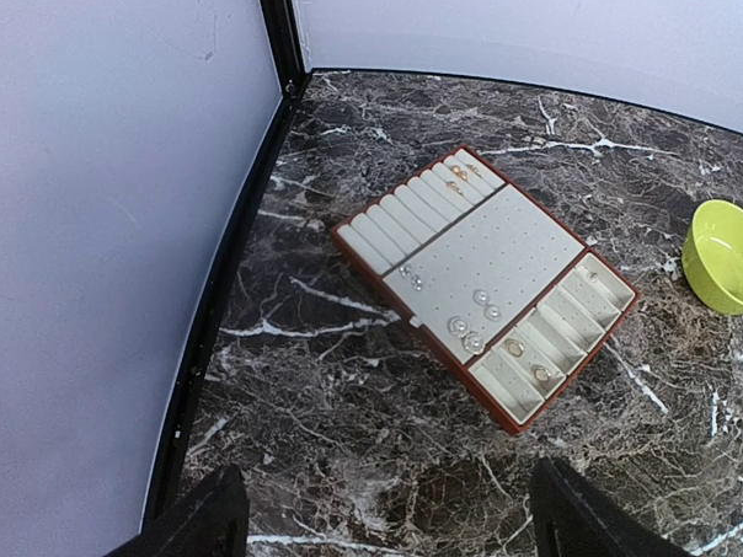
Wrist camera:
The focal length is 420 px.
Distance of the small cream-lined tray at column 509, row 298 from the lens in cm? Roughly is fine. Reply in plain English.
The small cream-lined tray at column 509, row 298 appears at a camera distance of 30 cm.
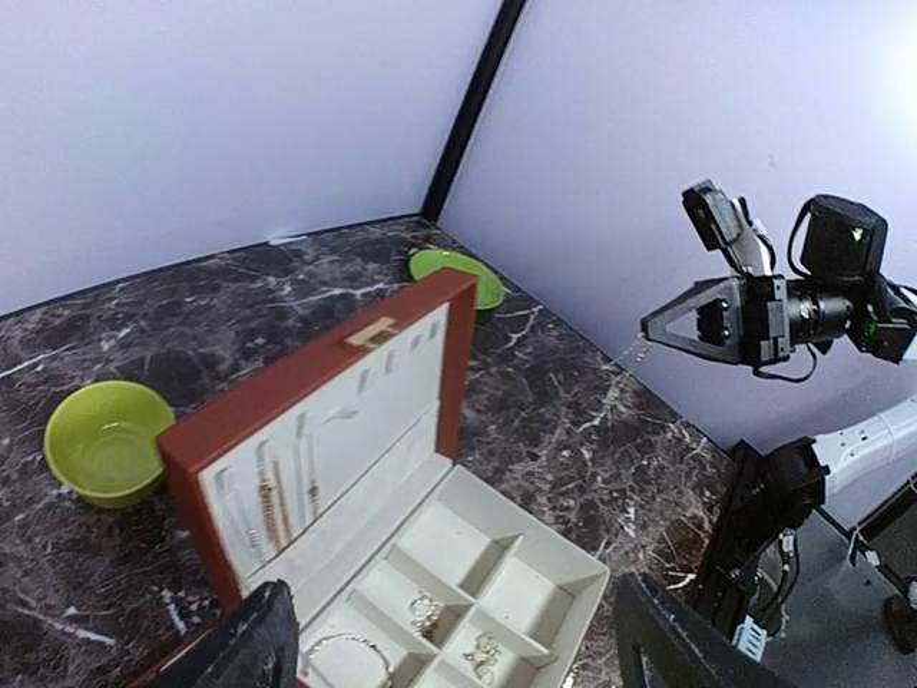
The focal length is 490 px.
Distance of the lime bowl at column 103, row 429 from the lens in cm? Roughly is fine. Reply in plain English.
The lime bowl at column 103, row 429 appears at a camera distance of 35 cm.
